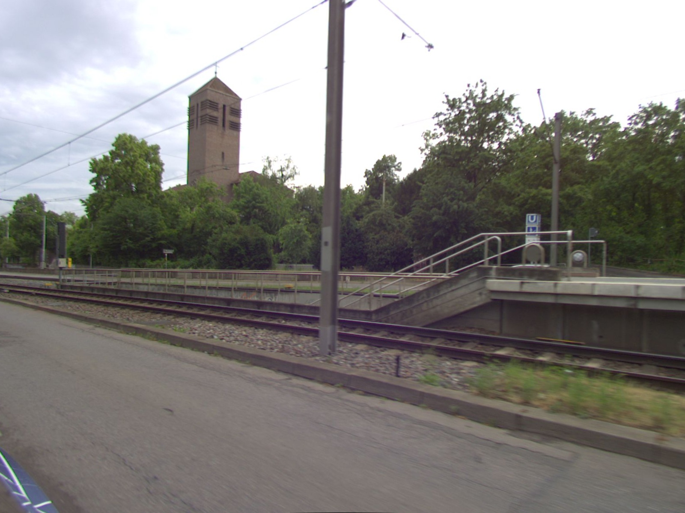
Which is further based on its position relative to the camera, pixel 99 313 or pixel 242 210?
pixel 242 210

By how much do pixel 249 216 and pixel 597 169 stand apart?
135 ft

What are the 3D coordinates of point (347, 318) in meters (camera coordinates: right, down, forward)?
(0.13, 1.54, 10.88)

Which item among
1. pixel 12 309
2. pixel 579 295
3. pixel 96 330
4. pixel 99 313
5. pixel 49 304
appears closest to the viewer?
pixel 579 295

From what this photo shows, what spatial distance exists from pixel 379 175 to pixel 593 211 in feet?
83.4

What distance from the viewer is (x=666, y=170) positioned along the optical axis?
33.6m

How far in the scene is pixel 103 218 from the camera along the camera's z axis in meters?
50.4

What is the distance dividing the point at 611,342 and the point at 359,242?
101 ft

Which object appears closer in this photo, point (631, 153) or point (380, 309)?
point (380, 309)

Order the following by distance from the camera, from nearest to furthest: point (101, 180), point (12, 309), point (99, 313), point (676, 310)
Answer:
point (676, 310) → point (99, 313) → point (12, 309) → point (101, 180)

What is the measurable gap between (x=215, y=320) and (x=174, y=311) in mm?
4369

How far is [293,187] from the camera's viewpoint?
65.0m

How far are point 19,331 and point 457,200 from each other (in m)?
26.0

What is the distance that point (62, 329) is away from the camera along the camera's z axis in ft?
33.3

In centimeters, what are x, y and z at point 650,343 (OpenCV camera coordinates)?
(520, 144, 717)

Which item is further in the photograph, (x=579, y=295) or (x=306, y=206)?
(x=306, y=206)

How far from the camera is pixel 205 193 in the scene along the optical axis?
5510 centimetres

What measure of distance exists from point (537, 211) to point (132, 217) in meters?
42.9

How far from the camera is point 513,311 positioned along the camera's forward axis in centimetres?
867

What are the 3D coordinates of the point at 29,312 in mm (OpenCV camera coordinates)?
(-9883, 1728, 13573)

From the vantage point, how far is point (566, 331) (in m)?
8.04

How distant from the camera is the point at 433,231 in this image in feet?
99.0

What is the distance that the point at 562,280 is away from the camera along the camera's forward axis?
306 inches
